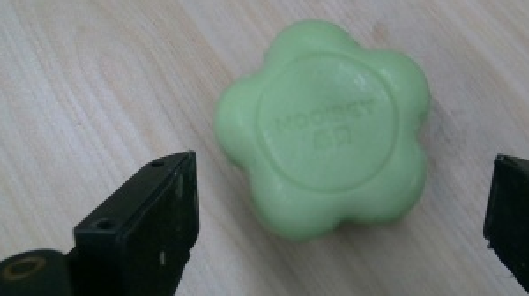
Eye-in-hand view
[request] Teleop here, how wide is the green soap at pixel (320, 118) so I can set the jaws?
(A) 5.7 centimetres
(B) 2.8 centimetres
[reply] A
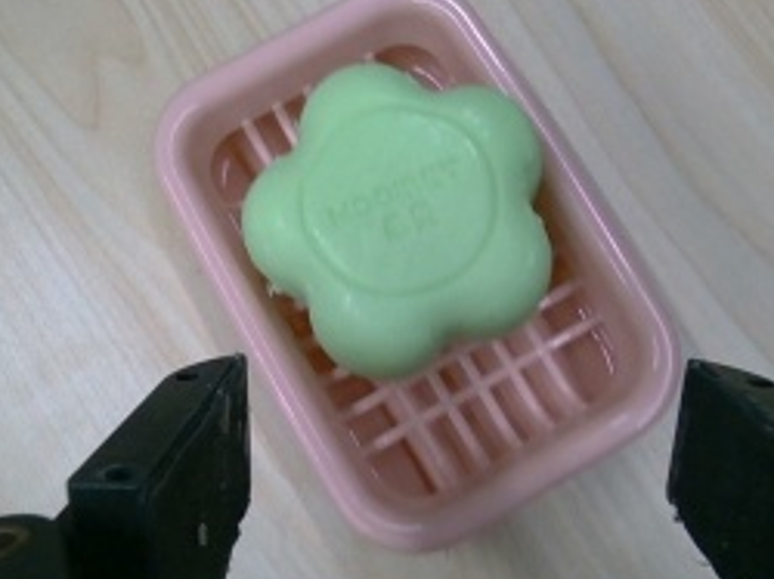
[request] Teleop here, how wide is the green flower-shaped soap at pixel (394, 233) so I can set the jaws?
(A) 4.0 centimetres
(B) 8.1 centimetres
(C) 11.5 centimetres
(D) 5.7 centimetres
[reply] D
